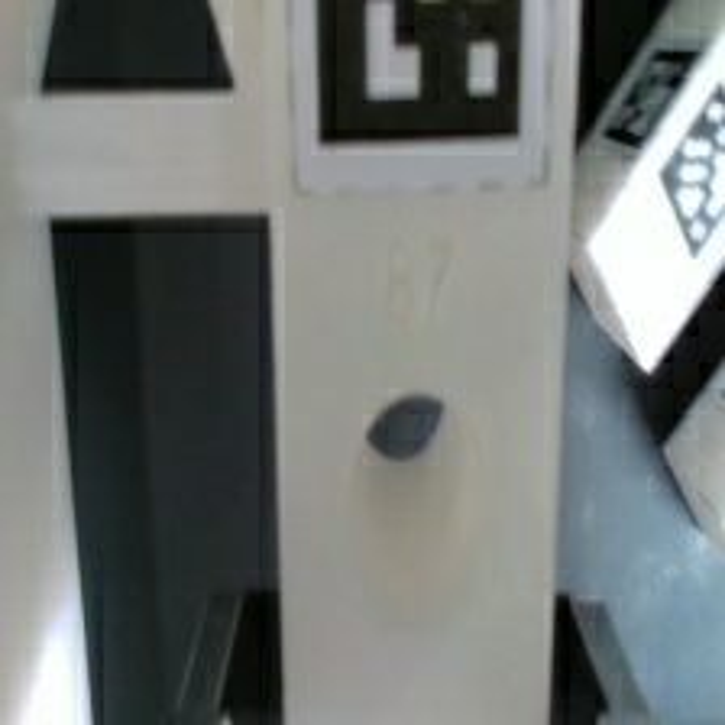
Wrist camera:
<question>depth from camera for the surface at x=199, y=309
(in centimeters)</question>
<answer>17.0 cm.</answer>
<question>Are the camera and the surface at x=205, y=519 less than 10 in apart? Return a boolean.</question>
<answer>True</answer>
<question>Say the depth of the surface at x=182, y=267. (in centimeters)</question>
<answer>16.7 cm.</answer>
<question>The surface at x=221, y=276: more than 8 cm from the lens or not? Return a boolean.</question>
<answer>True</answer>
